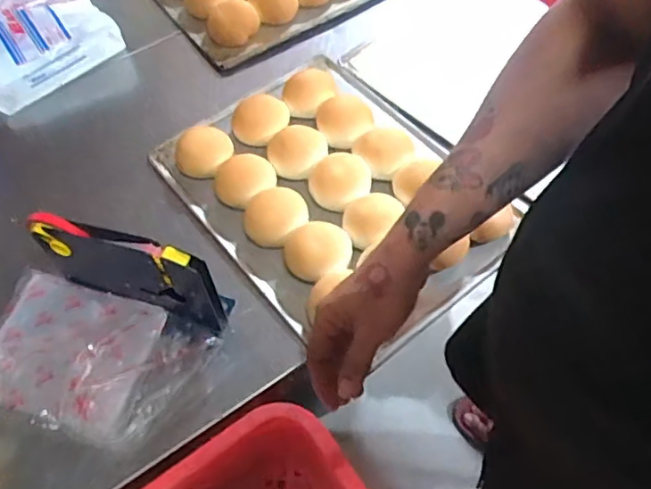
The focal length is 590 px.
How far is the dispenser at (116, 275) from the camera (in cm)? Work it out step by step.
Endpoints: (28, 229), (221, 300)
True span ≈ 23.4 cm
Span in the image = sqrt((221 - 28)^2 + (300 - 229)^2) = 206 px
Distance = focal length * true span / span in the image = 590 * 23.4 / 206 = 67.0 cm
